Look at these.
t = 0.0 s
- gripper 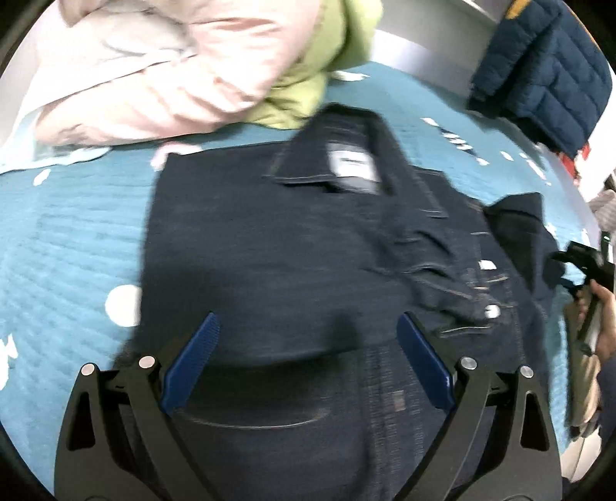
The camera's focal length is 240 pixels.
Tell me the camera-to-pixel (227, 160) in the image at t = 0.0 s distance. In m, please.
0.227m
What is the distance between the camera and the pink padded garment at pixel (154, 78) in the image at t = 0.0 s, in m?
0.173m
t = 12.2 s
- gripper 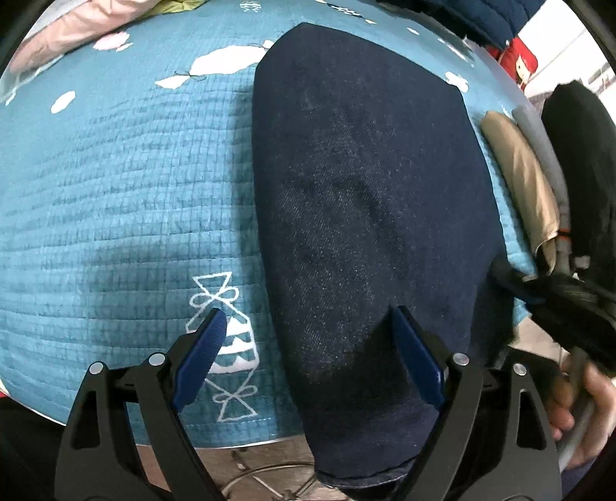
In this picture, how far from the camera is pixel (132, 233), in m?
0.132m
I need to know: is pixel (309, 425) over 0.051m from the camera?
yes
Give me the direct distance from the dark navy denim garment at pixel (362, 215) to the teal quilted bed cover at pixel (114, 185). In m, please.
0.183m
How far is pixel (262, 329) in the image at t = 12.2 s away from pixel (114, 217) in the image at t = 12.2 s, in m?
0.134m
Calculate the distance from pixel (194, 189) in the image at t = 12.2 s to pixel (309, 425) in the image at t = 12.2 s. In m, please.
0.167m
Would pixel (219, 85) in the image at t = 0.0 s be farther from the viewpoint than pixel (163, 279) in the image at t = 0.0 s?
yes
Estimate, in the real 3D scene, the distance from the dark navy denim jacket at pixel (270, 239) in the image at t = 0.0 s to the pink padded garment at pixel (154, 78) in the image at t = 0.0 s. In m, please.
0.234m
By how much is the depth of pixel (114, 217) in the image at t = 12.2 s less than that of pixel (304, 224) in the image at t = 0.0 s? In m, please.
0.068m
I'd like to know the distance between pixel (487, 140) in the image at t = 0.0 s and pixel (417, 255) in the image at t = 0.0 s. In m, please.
0.548m
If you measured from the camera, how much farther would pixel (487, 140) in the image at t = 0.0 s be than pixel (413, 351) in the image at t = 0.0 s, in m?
0.362m
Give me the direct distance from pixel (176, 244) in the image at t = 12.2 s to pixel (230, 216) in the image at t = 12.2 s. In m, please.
0.040m
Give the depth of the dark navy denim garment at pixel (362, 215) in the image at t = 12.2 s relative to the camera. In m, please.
0.127m
